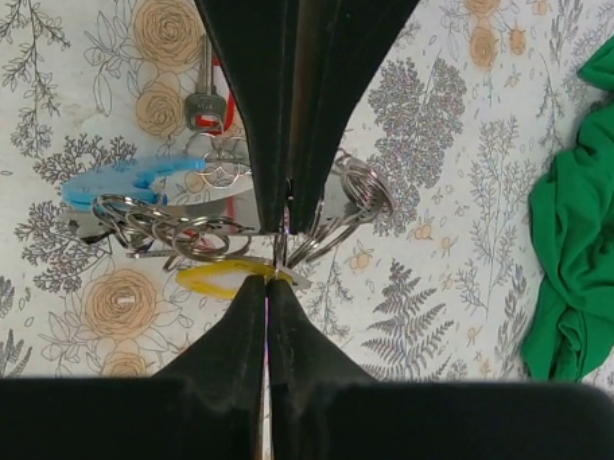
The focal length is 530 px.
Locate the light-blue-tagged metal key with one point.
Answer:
(124, 180)

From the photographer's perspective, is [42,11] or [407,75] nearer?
[42,11]

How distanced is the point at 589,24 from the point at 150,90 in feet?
1.25

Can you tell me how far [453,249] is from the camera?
0.41 m

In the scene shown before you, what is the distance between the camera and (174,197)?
28.0 centimetres

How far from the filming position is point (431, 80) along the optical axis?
368mm

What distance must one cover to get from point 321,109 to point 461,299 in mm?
349

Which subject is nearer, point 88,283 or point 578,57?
point 88,283

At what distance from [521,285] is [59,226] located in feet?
1.23

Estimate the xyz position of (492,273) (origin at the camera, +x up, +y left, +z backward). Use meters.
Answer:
(-0.036, -0.150, -0.441)

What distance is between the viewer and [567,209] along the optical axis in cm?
43.8

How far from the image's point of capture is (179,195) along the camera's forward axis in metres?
0.28

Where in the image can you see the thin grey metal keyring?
(158, 223)

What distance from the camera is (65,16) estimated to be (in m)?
0.24

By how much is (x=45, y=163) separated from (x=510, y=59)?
0.34 m

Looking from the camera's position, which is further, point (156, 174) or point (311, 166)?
point (156, 174)

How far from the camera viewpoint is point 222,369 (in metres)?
0.08

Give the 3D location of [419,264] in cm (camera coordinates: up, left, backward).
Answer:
(-2.5, -8.2, -39.3)

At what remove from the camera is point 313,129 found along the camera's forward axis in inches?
4.35
